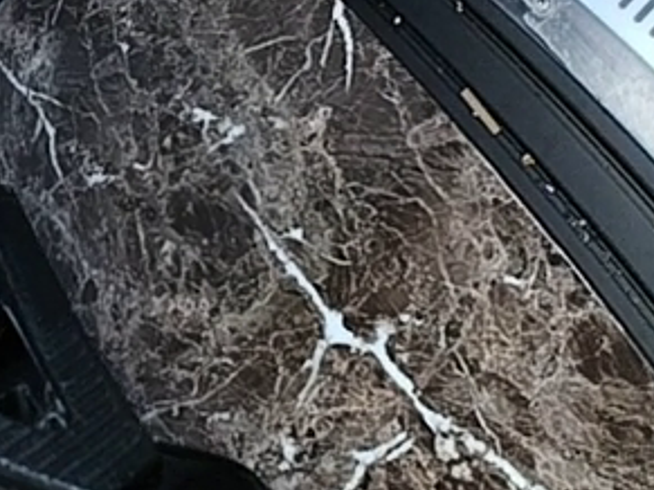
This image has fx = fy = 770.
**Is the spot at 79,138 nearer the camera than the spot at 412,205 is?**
No.

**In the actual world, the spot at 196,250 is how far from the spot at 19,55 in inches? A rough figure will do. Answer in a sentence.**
Measured point to point, the spot at 196,250 and the spot at 19,55 are 10 inches apart.

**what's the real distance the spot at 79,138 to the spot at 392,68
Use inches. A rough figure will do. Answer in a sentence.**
Taking depth into account, the spot at 79,138 and the spot at 392,68 are 9 inches apart.

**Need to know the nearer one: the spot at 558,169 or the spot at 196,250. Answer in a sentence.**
For the spot at 558,169 versus the spot at 196,250, closer to the camera is the spot at 558,169.

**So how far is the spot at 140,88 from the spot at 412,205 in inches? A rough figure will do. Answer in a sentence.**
Measured point to point, the spot at 140,88 and the spot at 412,205 are 8 inches apart.

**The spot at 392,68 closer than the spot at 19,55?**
Yes.

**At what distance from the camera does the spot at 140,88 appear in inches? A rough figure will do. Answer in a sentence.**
Relative to the camera, the spot at 140,88 sits at a depth of 19 inches.

